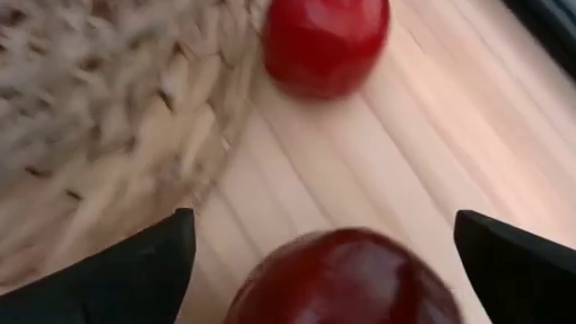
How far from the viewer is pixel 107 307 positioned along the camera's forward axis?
6.4 centimetres

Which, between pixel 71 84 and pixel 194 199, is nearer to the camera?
pixel 71 84

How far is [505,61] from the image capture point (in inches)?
8.81

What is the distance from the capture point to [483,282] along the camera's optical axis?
3.63 inches

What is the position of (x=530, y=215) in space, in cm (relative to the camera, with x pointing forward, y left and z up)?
(19.0, -12.9, -2.8)

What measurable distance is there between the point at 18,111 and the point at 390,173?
15.6 cm

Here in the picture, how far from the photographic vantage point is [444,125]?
202mm

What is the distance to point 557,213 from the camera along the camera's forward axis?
192 millimetres

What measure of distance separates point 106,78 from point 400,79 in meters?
0.152

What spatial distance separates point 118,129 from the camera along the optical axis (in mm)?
163

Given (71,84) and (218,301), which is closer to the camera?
(71,84)

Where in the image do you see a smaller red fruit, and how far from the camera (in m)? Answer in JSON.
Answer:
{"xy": [325, 28], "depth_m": 0.157}

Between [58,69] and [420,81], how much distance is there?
178 mm

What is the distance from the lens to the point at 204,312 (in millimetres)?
156

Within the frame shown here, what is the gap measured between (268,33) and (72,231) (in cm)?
11.9

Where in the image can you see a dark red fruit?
(340, 292)

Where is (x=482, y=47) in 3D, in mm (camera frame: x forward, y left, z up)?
(225, -123, 72)

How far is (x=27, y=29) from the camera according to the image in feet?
0.316
